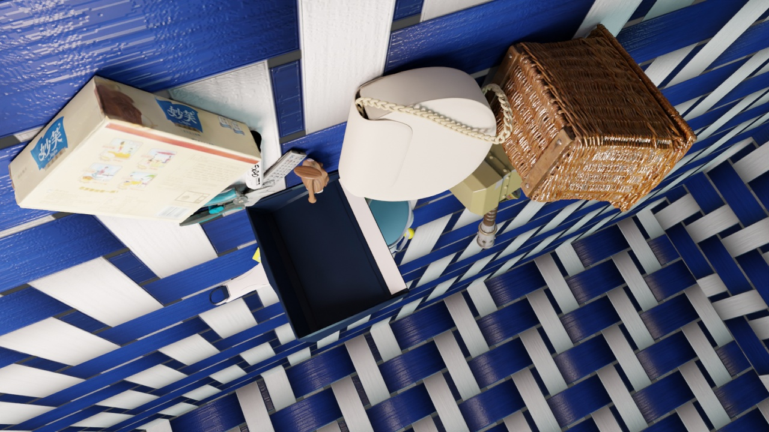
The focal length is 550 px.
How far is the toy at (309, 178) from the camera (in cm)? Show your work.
Edges: (298, 165), (316, 201)
Physical size across the view ≈ 6.0 cm
Size in pixels = √((316 − 298)² + (201 − 165)²) = 40 px
Depth = focal length × physical size ÷ size in pixels = 550 × 6.0 ÷ 40 = 82.5 cm
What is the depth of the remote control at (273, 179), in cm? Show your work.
Edges: (302, 150), (248, 206)
Physical size across the view ≈ 11.5 cm
Size in pixels = √((302 − 248)² + (206 − 150)²) = 78 px
Depth = focal length × physical size ÷ size in pixels = 550 × 11.5 ÷ 78 = 81.1 cm
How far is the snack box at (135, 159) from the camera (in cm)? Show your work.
Edges: (31, 140), (260, 160)
Physical size across the view ≈ 25.2 cm
Size in pixels = √((260 − 31)² + (160 − 140)²) = 230 px
Depth = focal length × physical size ÷ size in pixels = 550 × 25.2 ÷ 230 = 60.3 cm
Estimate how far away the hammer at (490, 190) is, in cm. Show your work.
Edges: (500, 144), (482, 248)
Physical size across the view ≈ 21.2 cm
Size in pixels = √((500 − 482)² + (248 − 144)²) = 106 px
Depth = focal length × physical size ÷ size in pixels = 550 × 21.2 ÷ 106 = 110.0 cm
